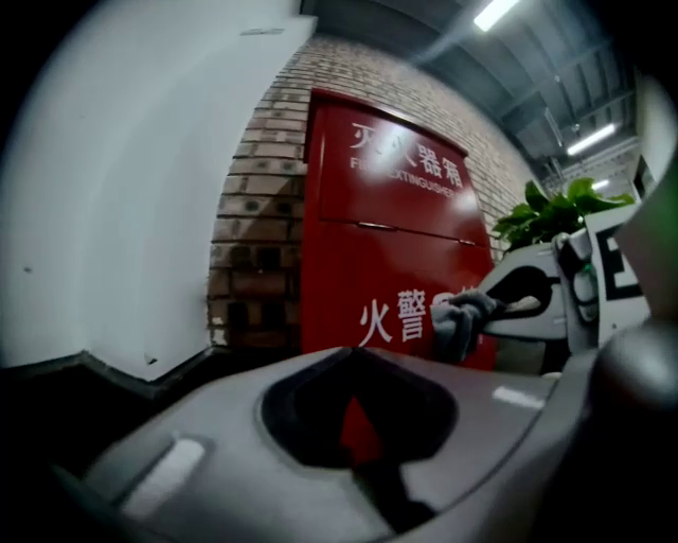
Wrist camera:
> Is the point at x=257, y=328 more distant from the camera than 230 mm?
Yep
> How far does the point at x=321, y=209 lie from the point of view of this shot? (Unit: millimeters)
160 mm
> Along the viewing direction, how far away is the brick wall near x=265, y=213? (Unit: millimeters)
332 mm
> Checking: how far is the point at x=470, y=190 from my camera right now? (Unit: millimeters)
254 mm
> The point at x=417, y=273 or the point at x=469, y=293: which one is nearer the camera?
The point at x=469, y=293
